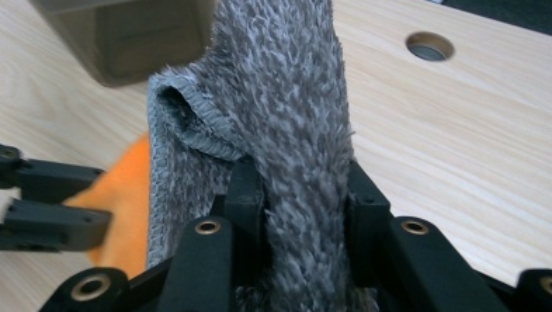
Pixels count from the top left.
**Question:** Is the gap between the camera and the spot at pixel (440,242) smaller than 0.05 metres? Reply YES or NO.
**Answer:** NO.

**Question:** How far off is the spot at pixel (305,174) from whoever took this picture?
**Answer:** Its depth is about 0.074 metres.

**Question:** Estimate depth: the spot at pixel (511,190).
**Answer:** That's 0.234 metres.

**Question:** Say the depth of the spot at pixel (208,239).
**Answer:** Roughly 0.065 metres.

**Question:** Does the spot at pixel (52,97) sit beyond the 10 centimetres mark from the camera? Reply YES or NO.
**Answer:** YES.

